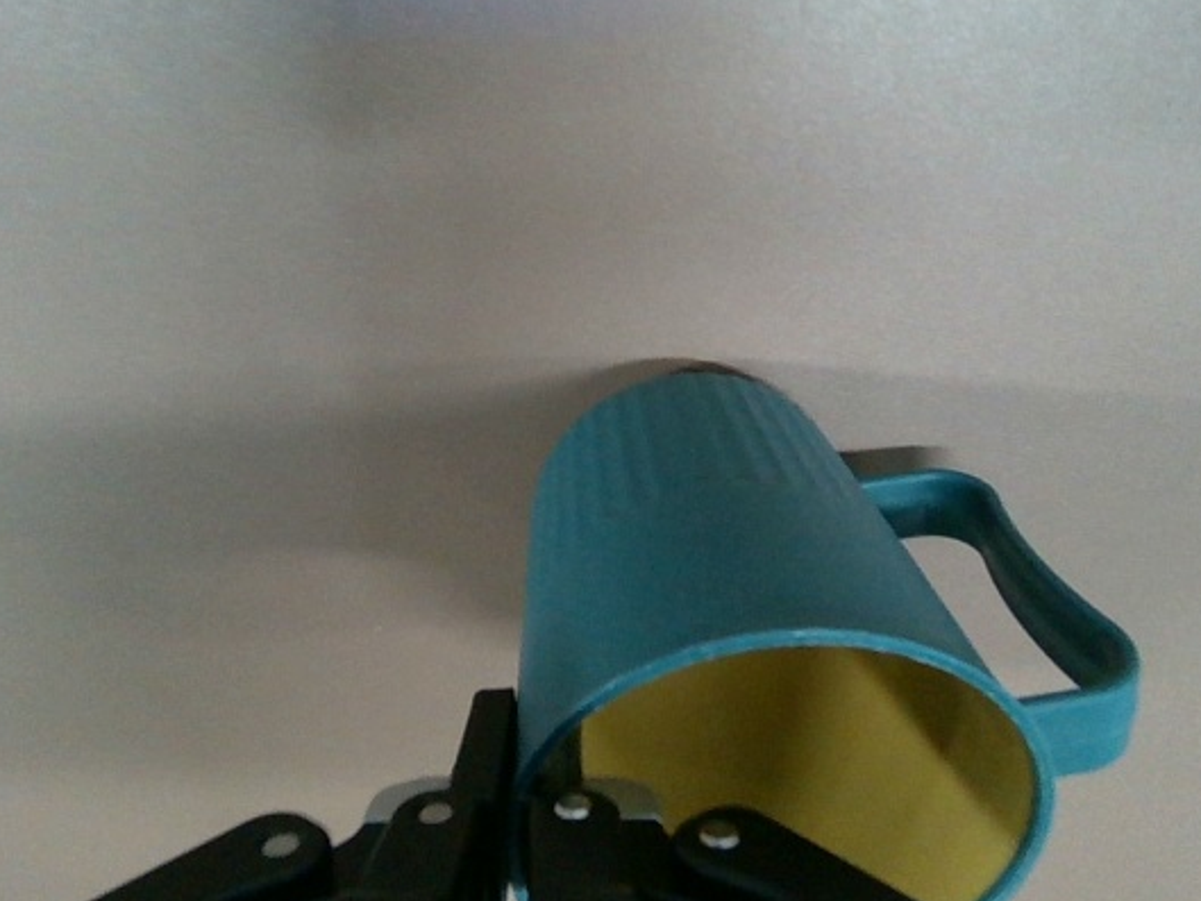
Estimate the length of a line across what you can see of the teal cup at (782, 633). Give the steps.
Real size ≈ 10.7 cm
Endpoints: (528, 581), (1134, 707)
Apparent size = sqrt((1134 - 528)^2 + (707 - 581)^2) = 619 px
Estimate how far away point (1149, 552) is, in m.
0.23
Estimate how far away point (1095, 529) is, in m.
0.23
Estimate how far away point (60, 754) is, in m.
0.30
